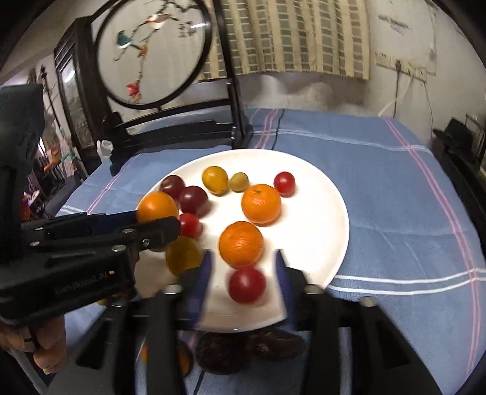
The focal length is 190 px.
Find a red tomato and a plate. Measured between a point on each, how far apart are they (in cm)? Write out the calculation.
Red tomato: pixel (247, 285), depth ~ 13.7 cm
Plate: pixel (319, 219), depth ~ 20.2 cm
Difference in the image plane ~ 9.6 cm
Depth difference = 20.2 - 13.7 = 6.5 cm
Straight-line distance = sqrt(difference in the image plane**2 + depth difference**2) = sqrt(9.6**2 + 6.5**2) = 11.6 cm
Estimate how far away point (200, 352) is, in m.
0.115
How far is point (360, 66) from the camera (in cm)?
51.5
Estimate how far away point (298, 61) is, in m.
0.643
